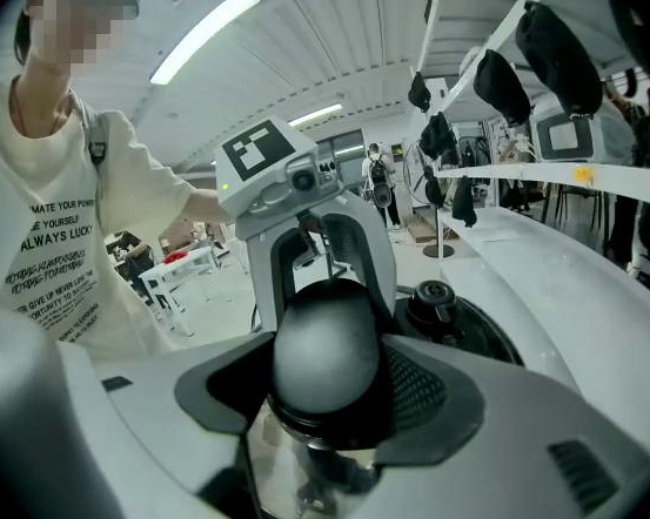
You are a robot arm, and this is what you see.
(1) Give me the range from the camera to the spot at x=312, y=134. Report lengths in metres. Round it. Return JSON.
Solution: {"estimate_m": 4.16}
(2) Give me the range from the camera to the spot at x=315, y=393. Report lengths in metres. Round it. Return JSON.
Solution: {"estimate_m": 0.06}
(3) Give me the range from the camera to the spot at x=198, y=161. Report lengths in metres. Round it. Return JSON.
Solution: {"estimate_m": 3.54}
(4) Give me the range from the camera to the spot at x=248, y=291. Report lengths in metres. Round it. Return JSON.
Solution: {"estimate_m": 2.45}
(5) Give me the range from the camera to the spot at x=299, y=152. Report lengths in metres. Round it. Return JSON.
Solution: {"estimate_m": 0.13}
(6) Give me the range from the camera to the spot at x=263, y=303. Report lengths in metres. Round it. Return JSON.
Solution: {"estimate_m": 0.13}
